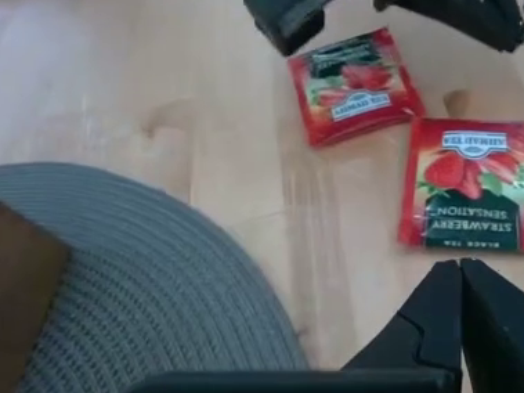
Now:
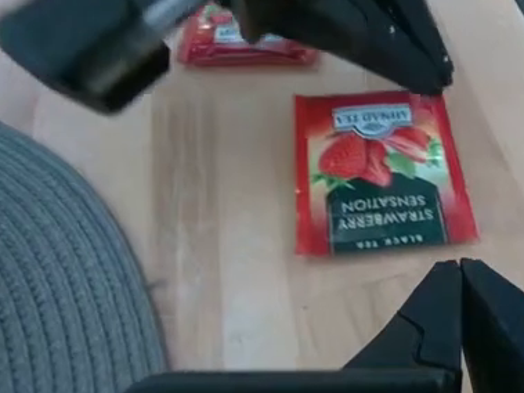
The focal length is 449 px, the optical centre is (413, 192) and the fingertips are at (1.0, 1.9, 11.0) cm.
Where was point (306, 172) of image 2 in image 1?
[413, 179]
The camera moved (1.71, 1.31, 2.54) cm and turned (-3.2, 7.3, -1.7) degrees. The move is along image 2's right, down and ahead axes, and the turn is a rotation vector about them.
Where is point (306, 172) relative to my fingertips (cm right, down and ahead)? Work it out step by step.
Same point in image 1: (413, 179)
Lens distortion: small
Corrected for the turn = (413, 179) rotated by (3.2, -7.3, 1.7) degrees = (356, 153)
Shift in x = 356 - 306 = 50 px
Pixels from centre = 356 - 413 = -57 px
Depth = (focal length × move right - pixels from centre × move ahead) / shift = (449 × 1.71 - (-57) × 2.54) / 50 = (767.79 - (-144.78)) / 50 = 912.57 / 50 = 18.3 cm
Right of the camera = (x - centre x) × depth / focal length = (306 - 413) × 18.3 / 449 = -4.4 cm
Down from the camera = (y - centre y) × depth / focal length = (172 - 192) × 18.3 / 449 = -0.8 cm
From the fingertips = (right, down, depth) - fingertips = (-4.4, -0.8, 18.3) - (1.0, 1.9, 11.0) = (-5.4, -2.7, 7.3) cm
Between the fingers? no
